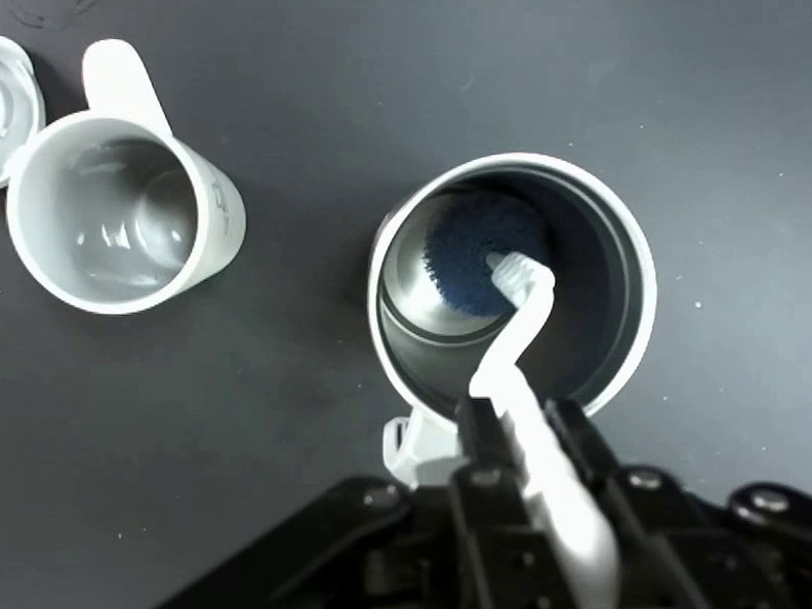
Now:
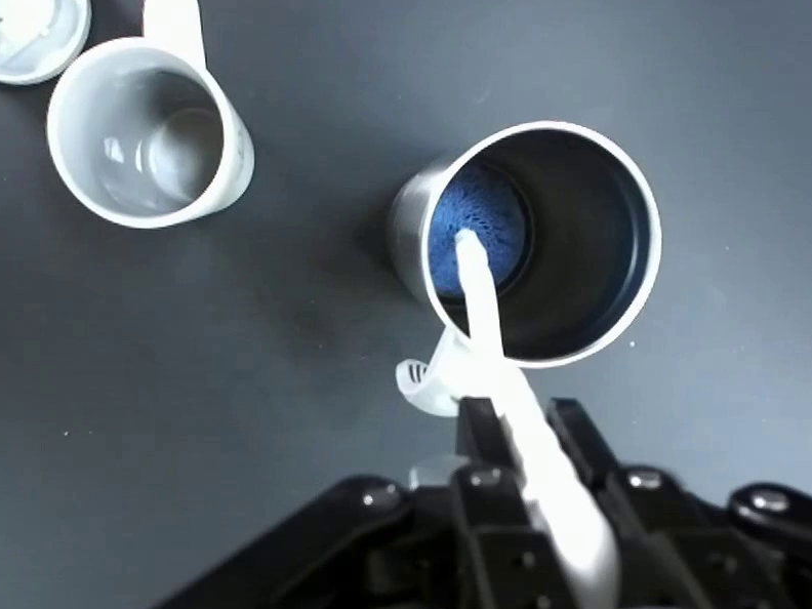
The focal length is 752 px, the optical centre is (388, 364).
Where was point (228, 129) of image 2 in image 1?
[199, 185]
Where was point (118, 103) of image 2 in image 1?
[83, 184]
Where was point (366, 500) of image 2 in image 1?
on the gripper
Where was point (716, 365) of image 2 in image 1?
[798, 307]
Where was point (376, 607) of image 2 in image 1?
on the gripper
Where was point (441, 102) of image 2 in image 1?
[426, 97]
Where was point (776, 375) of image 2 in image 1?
out of view
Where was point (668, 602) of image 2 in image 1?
on the gripper
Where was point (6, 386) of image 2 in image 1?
[49, 500]
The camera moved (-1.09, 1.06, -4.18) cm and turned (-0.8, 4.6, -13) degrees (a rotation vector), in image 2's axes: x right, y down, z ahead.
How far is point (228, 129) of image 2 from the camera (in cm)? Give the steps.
In image 1: (199, 185)
Lens distortion: small
Corrected for the turn = (199, 185) rotated by (0.8, -4.6, 13) degrees = (181, 124)
Parallax in x = 181 - 228 = -47 px
Pixels from centre = 181 - 388 = -207 px
Depth = (focal length · move right - pixels from centre · move ahead) / parallax = (752 · (-1.09) - (-207) · (-4.18)) / (-47) = (-819.68 - 865.26) / (-47) = -1684.94 / (-47) = 35.8 cm
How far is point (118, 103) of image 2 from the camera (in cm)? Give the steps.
In image 1: (83, 184)
Lens distortion: small
Corrected for the turn = (83, 184) rotated by (0.8, -4.6, 13) degrees = (62, 93)
Parallax in x = 62 - 118 = -56 px
Pixels from centre = 62 - 388 = -326 px
Depth = (focal length · move right - pixels from centre · move ahead) / parallax = (752 · (-1.09) - (-326) · (-4.18)) / (-56) = (-819.68 - 1362.68) / (-56) = -2182.36 / (-56) = 39.0 cm
